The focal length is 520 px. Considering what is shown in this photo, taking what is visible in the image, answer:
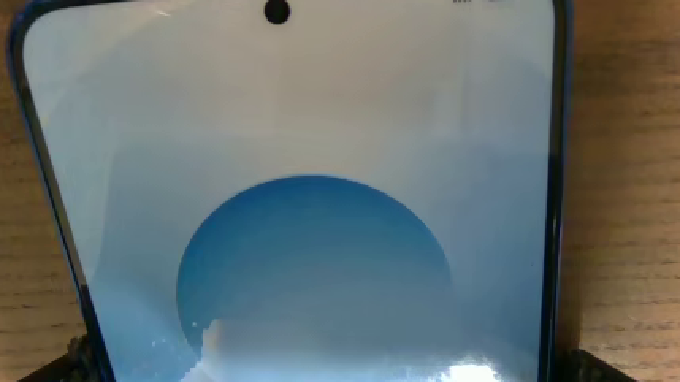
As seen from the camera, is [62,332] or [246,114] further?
[62,332]

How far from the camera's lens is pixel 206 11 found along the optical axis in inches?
2.66

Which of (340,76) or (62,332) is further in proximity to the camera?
(62,332)

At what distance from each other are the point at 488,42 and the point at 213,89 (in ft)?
0.12

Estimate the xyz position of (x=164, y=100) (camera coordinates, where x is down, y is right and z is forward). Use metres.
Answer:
(-0.012, -0.024, 0.071)

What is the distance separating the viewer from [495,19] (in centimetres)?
6.8

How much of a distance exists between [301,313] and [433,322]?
0.069ft

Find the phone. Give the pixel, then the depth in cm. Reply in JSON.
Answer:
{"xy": [297, 197], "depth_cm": 7.5}

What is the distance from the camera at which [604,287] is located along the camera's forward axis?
90 mm

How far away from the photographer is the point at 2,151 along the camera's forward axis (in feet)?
0.27

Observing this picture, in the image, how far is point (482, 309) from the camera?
0.267 feet

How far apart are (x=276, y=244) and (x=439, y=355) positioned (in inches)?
1.28

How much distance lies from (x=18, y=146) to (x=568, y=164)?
0.09 metres

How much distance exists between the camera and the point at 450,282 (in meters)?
0.08

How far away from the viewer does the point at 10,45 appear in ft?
0.25

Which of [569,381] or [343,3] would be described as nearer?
[343,3]

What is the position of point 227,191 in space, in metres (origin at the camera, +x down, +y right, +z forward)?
(0.000, -0.016, 0.075)

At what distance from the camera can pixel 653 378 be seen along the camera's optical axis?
0.317 ft
